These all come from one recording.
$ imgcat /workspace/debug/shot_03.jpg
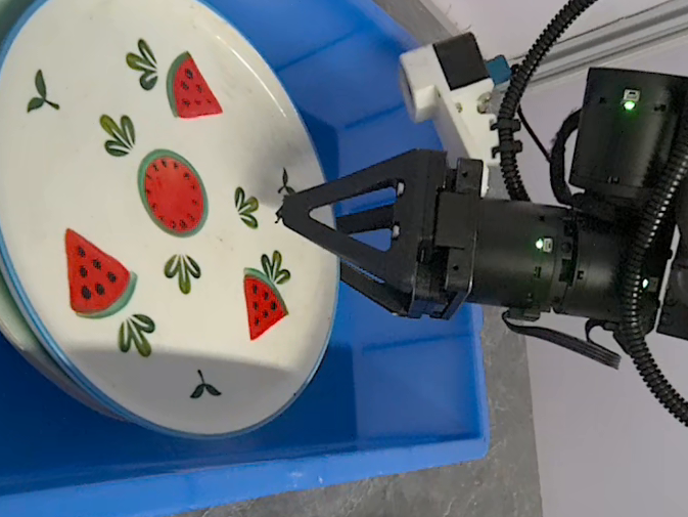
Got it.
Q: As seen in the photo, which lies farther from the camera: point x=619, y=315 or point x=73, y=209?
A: Point x=619, y=315.
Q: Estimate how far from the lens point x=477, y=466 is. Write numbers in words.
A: Sixty-four centimetres.
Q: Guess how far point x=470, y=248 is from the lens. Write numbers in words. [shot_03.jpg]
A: Thirty-four centimetres.
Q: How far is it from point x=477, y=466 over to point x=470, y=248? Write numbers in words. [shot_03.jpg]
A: Thirty-six centimetres.
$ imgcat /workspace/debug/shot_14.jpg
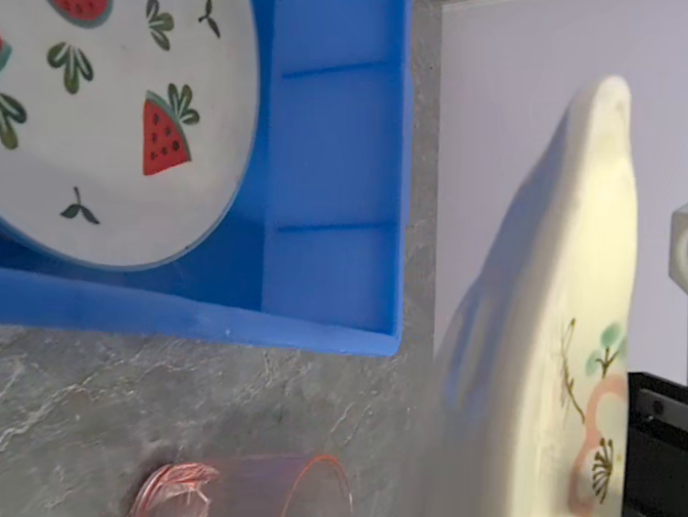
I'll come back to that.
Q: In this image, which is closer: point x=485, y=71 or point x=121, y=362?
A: Point x=121, y=362.
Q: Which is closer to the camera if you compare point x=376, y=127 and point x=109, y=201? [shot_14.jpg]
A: Point x=109, y=201.
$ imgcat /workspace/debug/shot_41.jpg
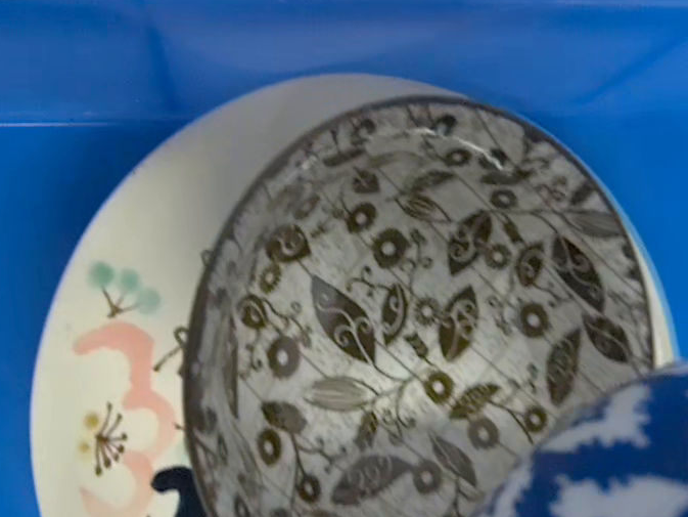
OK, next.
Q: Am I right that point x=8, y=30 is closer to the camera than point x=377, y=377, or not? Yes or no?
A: Yes.
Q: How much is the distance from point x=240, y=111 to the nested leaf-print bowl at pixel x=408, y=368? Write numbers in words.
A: Nine centimetres.
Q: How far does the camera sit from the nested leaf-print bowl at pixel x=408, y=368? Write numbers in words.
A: Twenty centimetres.
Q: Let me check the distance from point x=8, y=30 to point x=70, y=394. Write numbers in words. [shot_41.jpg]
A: Nine centimetres.
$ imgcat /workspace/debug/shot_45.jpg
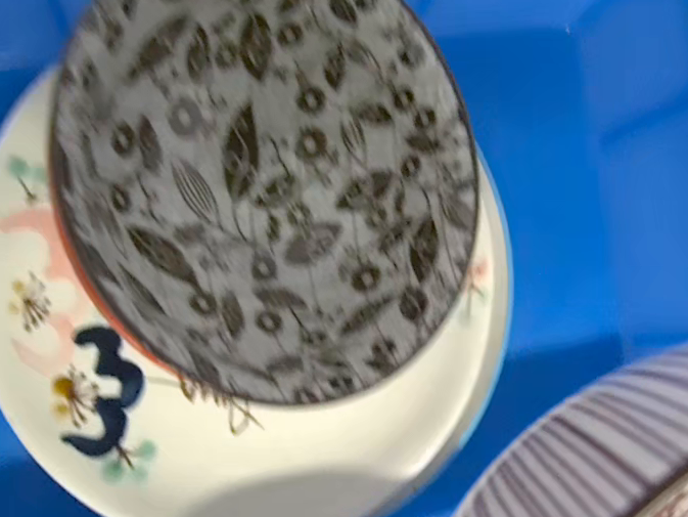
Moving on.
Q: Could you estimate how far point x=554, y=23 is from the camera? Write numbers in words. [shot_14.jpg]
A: Eighty-three centimetres.
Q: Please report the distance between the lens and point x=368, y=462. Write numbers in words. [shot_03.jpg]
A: Thirty-one centimetres.
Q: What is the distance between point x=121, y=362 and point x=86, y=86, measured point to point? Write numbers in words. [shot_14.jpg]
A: Twelve centimetres.
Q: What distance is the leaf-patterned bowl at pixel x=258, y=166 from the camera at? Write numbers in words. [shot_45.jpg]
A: Twenty-three centimetres.
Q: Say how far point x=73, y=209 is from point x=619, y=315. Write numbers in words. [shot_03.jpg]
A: Twenty-seven centimetres.
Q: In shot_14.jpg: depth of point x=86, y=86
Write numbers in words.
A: Twenty-eight centimetres.
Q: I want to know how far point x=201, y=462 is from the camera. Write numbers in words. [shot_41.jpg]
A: Fourteen centimetres.
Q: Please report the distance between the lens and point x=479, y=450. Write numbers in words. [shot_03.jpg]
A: Forty-two centimetres.
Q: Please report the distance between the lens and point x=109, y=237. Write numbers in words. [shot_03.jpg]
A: Thirty centimetres.
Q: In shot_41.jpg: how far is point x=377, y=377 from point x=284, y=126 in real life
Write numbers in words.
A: Eight centimetres.
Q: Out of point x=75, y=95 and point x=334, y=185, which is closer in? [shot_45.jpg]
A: Point x=75, y=95.
